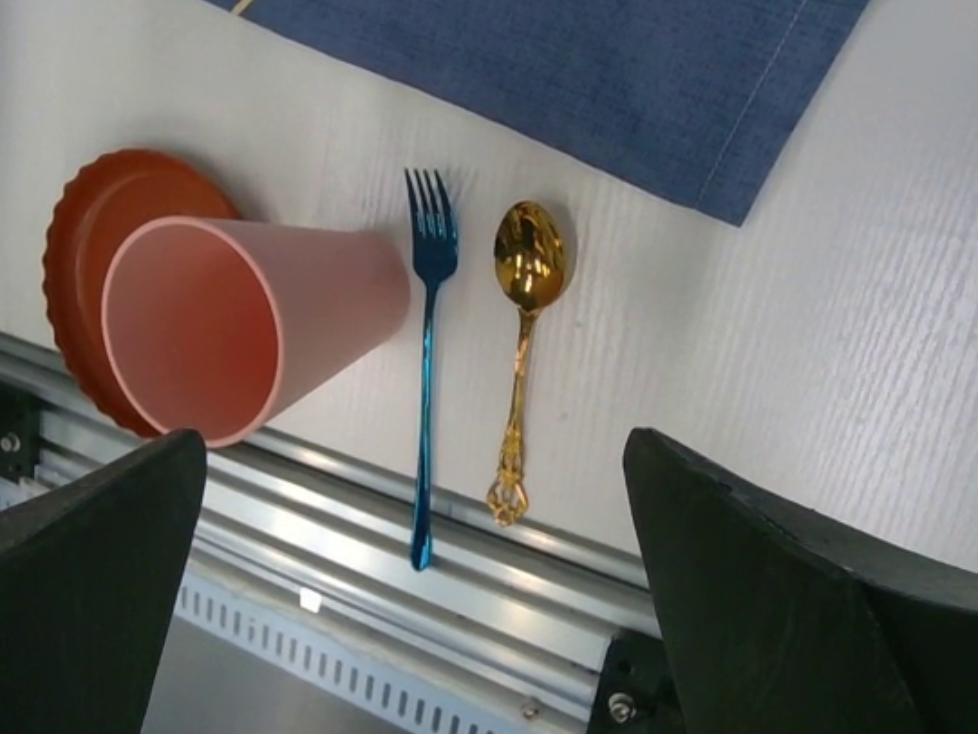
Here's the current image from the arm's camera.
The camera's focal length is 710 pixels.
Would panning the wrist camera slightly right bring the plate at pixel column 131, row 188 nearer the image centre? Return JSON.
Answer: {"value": "no"}
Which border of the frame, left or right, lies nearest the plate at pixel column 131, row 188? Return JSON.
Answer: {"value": "left"}
